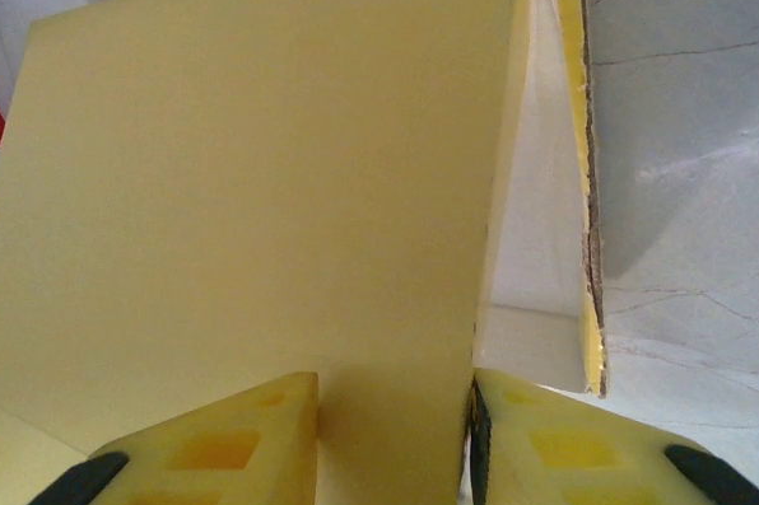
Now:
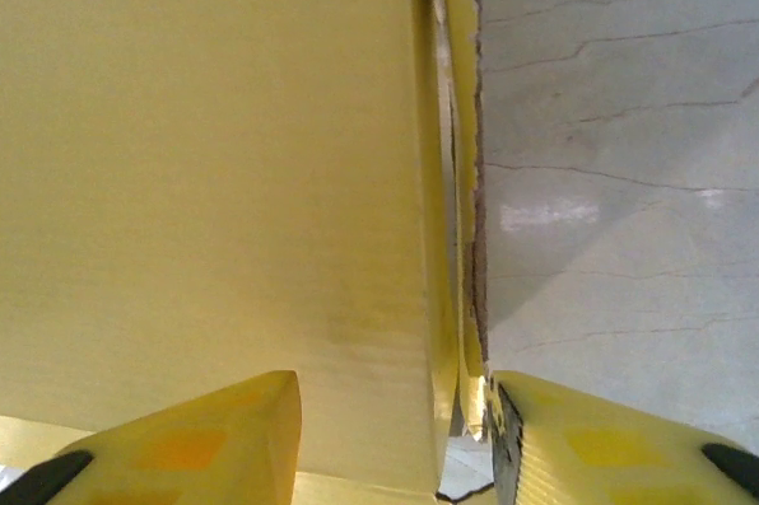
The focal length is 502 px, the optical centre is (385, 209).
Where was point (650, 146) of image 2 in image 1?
out of view
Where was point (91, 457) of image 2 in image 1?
on the gripper
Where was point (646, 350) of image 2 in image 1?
out of view
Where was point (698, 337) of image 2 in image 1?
out of view
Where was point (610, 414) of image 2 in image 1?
on the gripper
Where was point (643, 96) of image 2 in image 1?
out of view
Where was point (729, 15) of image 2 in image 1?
out of view
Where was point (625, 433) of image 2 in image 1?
on the gripper
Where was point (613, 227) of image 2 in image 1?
out of view
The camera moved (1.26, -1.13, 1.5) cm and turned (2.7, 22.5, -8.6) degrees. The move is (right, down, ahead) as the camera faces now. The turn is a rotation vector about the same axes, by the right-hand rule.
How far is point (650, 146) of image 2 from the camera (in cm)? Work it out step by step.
In image 1: out of view, so can't triangulate
Estimated depth ≈ 11.3 cm
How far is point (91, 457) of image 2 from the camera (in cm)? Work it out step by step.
In image 1: it moves with the camera, so can't triangulate
Estimated depth ≈ 6.3 cm
